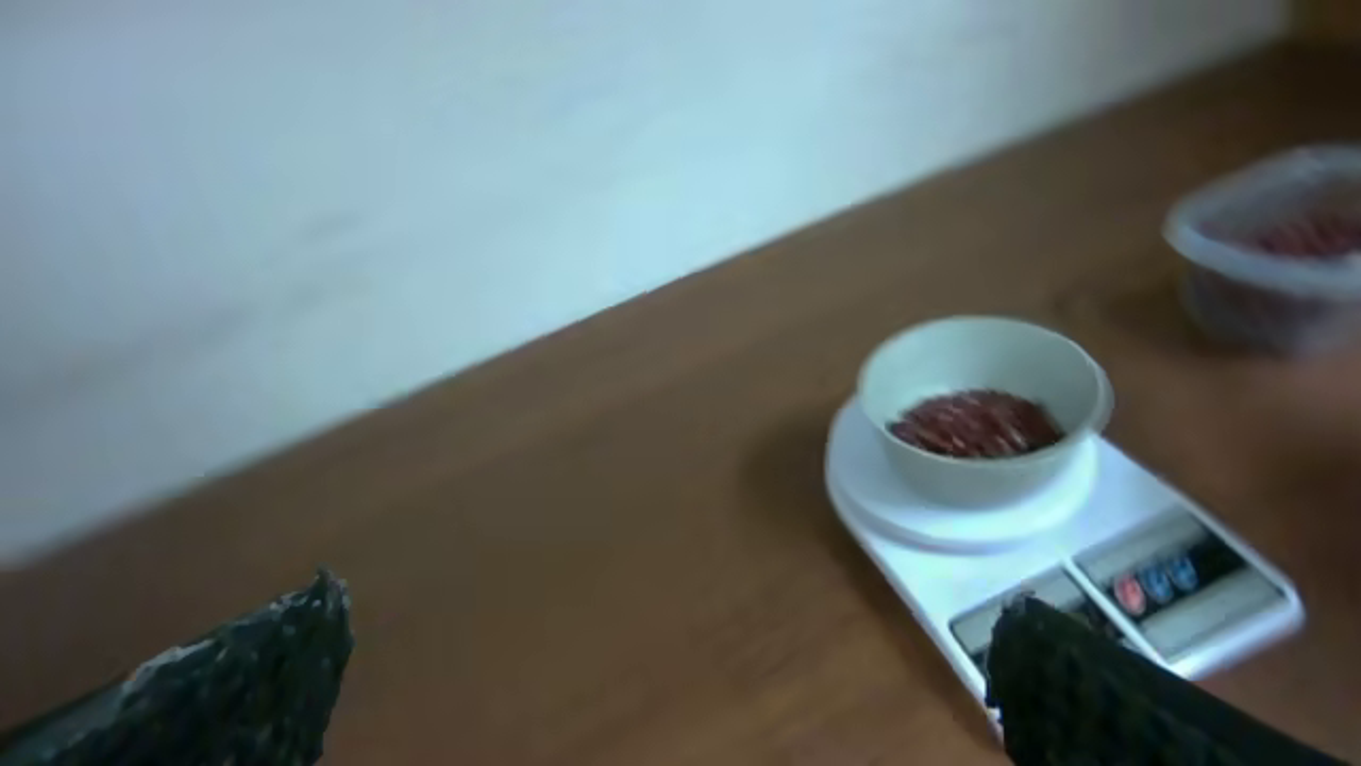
### The bowl located at [951, 354] — how wide is it in reality? Report lengths in centimeters. Return JSON.
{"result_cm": 12.1}

### Nearer to camera: the bowl located at [951, 354], or the scale? Return JSON.
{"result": "scale"}

